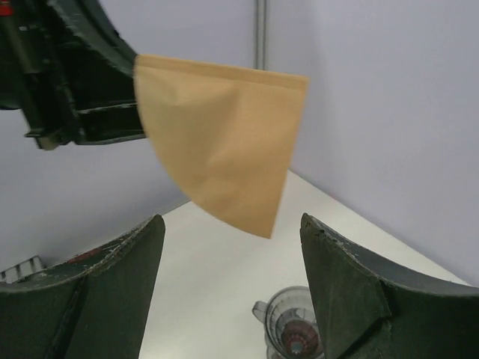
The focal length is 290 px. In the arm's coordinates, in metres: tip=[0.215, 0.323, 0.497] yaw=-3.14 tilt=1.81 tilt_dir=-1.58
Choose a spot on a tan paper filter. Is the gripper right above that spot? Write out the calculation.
Tan paper filter: pixel (220, 123)
Spot straight below the gripper: below the image
Error right in the image ≈ -0.008 m
Error up in the image ≈ 0.073 m
Image right, in the arm's axes = (cos(yaw), sin(yaw)) = (cos(-3.14), sin(-3.14)) = (-1.000, -0.002)
Image up, in the arm's axes = (-sin(yaw), cos(yaw)) = (0.002, -1.000)
Move = error right × image right + error up × image up = -0.008 × (-1.000, -0.002) + 0.073 × (0.002, -1.000) = (0.008, -0.073) m
Target = tip + move = (0.215, 0.323) + (0.008, -0.073) = (0.223, 0.250) m
Distance to move = √(0.008² + (-0.073)²) = 0.073 m
Lined up (within 0.02 m)? 0.073 ≥ 0.02, so no
